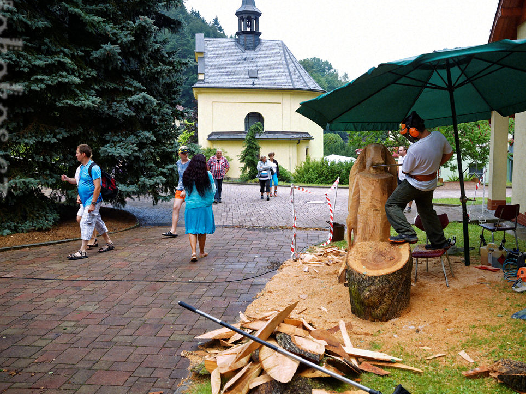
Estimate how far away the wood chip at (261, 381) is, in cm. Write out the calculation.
Opposite edges: (248, 388), (272, 377)
Actual size ≈ 19.7 cm
Size in the image = √((272 - 248)² + (388 - 377)²) = 26 px
Focal length ≈ 440 px
Depth = focal length × actual size / size in the image = 440 × 19.7 / 26 = 333.4 cm
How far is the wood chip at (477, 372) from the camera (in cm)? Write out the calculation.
Opposite edges: (462, 374), (490, 370)
Actual size ≈ 23.0 cm
Size in the image = √((490 - 462)² + (374 - 370)²) = 28 px
Depth = focal length × actual size / size in the image = 440 × 23.0 / 28 = 361.4 cm
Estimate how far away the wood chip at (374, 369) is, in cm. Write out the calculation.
Opposite edges: (359, 364), (389, 373)
Actual size ≈ 26.2 cm
Size in the image = √((389 - 359)² + (373 - 364)²) = 31 px
Depth = focal length × actual size / size in the image = 440 × 26.2 / 31 = 371.9 cm
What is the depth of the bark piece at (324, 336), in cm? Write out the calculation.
Opposite edges: (311, 331), (339, 344)
Actual size ≈ 28.4 cm
Size in the image = √((339 - 311)² + (344 - 331)²) = 31 px
Depth = focal length × actual size / size in the image = 440 × 28.4 / 31 = 403.1 cm
